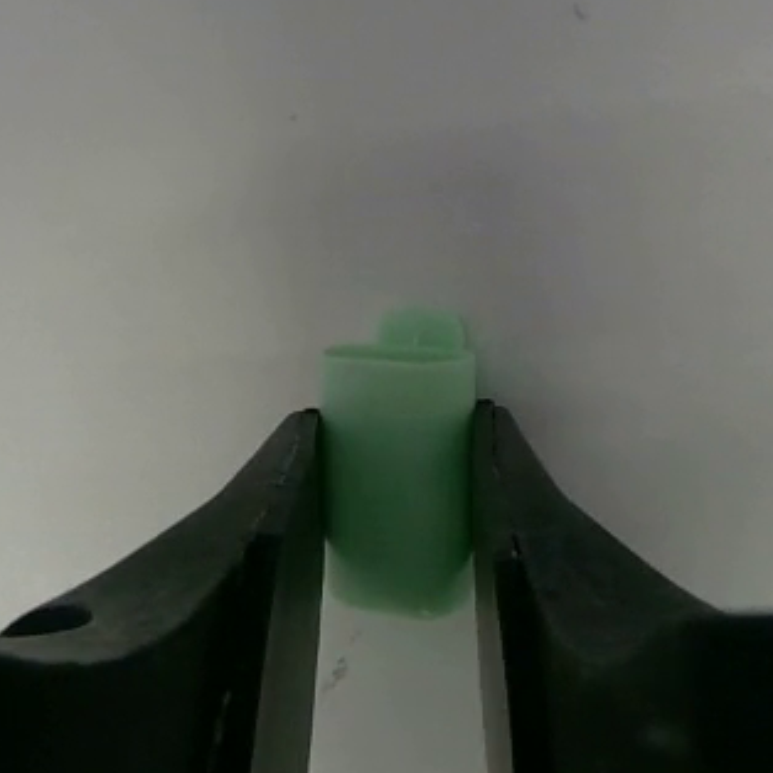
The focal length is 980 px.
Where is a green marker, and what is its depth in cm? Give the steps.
Location: (402, 392)
Endpoints: (398, 311), (398, 611)
Size in pixels = 611 - 311 = 300 px
Actual size ≈ 4.5 cm
Depth = focal length × actual size / size in pixels = 980 × 4.5 / 300 = 14.7 cm
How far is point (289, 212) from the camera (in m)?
0.158
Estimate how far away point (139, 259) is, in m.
0.167
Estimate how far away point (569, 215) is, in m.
0.145
